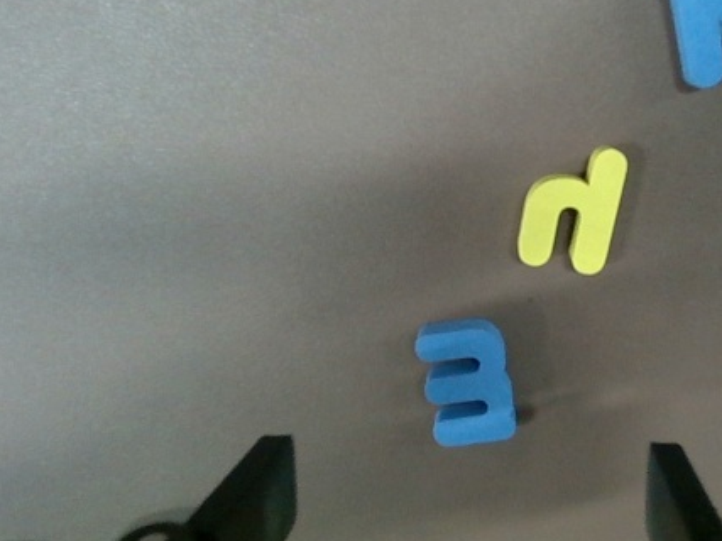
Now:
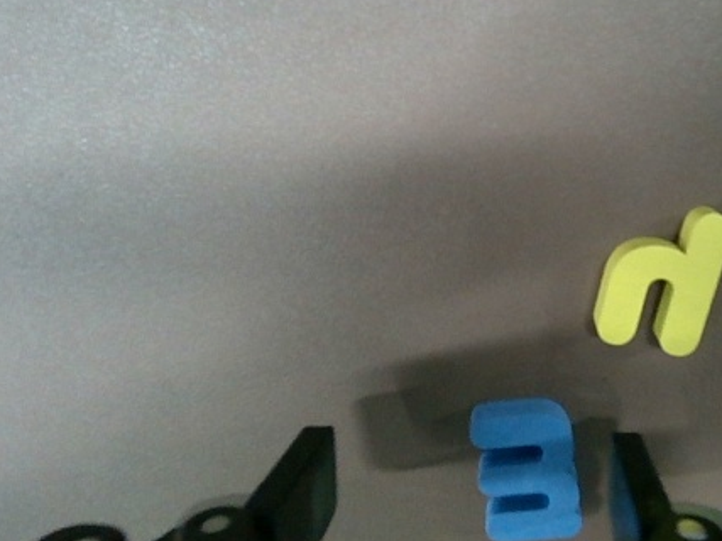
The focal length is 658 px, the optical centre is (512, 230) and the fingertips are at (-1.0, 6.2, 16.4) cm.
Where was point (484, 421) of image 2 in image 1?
[429, 339]
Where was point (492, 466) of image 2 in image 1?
[437, 377]
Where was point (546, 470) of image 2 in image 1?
[484, 379]
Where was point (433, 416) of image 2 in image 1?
[385, 337]
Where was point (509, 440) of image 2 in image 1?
[451, 354]
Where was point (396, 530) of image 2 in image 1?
[359, 441]
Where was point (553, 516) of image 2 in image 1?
[492, 420]
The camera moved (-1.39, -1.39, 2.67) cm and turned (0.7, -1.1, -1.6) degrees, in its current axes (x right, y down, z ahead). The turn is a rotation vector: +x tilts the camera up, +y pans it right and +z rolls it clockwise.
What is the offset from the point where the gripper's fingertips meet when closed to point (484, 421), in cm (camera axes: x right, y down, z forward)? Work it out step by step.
Match in image 1: (429, 339)
Lens distortion: small
Corrected for the turn = (429, 339) rotated by (-0.7, 1.1, 1.6) degrees = (439, 345)
Shift in y = 345 − 421 = -76 px
Pixels from centre = 345 − 230 = 115 px
Depth = (focal length × move down − pixels from centre × move ahead) ÷ shift = (658 × (-1.39) − 115 × 2.67) ÷ (-76) = (-914.62 − 307.05) ÷ (-76) = -1221.67 ÷ (-76) = 16.1 cm
Right of the camera = (x − centre x) × depth ÷ focal length = (484 − 512) × 16.1 ÷ 658 = -0.7 cm
Down from the camera = (y − centre y) × depth ÷ focal length = (421 − 230) × 16.1 ÷ 658 = 4.7 cm
Offset = (right, down, depth) − fingertips = (-0.7, 4.7, 16.1) − (-1.0, 6.2, 16.4) = (0.3, -1.5, -0.3) cm
If I closed now, would that point be between the fingertips? maybe
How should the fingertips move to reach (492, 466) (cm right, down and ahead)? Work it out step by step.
Match in image 1: (437, 377)
Lens distortion: small
Corrected for the turn = (437, 377) rotated by (-0.7, 1.1, 1.6) degrees = (445, 383)
Shift in y = 383 − 466 = -83 px
Pixels from centre = 383 − 230 = 153 px
Depth = (focal length × move down − pixels from centre × move ahead) ÷ shift = (658 × (-1.39) − 153 × 2.67) ÷ (-83) = (-914.62 − 408.51) ÷ (-83) = -1323.13 ÷ (-83) = 15.9 cm
Right of the camera = (x − centre x) × depth ÷ focal length = (492 − 512) × 15.9 ÷ 658 = -0.5 cm
Down from the camera = (y − centre y) × depth ÷ focal length = (466 − 230) × 15.9 ÷ 658 = 5.7 cm
Offset = (right, down, depth) − fingertips = (-0.5, 5.7, 15.9) − (-1.0, 6.2, 16.4) = (0.5, -0.5, -0.5) cm
If I closed now, would that point be between the fingertips? yes
